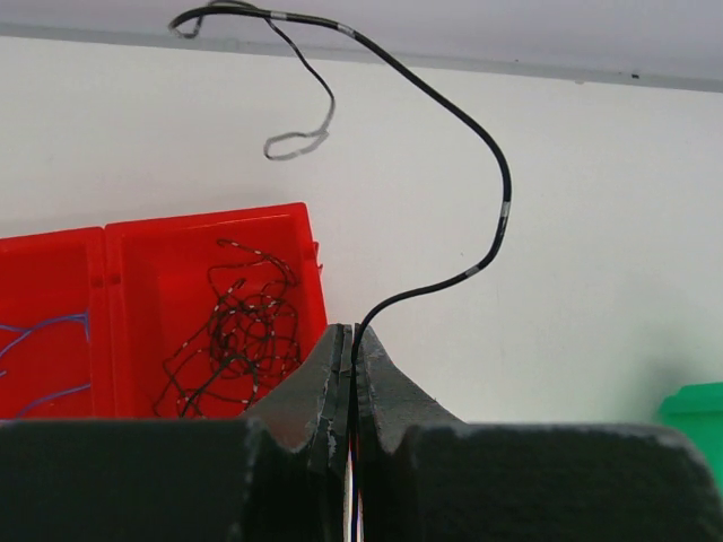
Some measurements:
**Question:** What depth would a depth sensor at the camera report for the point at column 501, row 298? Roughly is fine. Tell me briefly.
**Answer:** The point at column 501, row 298 sits about 0.39 m away.

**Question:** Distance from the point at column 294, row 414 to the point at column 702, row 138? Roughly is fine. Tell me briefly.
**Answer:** Estimated: 0.55 m.

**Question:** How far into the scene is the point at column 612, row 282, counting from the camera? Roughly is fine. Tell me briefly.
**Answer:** I'd say 0.41 m.

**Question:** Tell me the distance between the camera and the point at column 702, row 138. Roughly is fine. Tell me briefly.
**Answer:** 0.48 m, roughly.

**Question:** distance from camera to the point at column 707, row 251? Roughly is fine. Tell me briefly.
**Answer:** That's 0.43 m.

